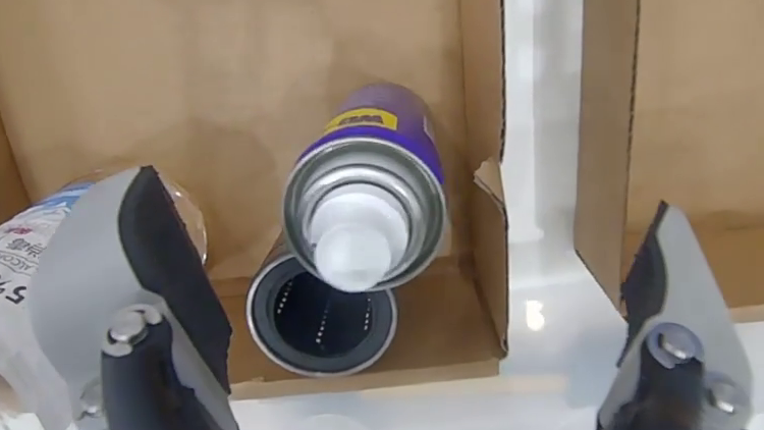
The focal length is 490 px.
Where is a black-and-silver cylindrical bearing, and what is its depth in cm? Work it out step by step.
Position in the image: (319, 323)
Edge pixels: (248, 296), (388, 349)
Apparent size = √((388 - 248)² + (349 - 296)²) = 150 px
Physical size ≈ 5.0 cm
Depth = focal length · physical size / apparent size = 490 · 5.0 / 150 = 16.3 cm
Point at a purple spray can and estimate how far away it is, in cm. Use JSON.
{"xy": [369, 189], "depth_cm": 11.3}
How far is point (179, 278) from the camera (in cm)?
10.4
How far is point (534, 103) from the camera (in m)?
0.216
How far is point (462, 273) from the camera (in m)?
0.227
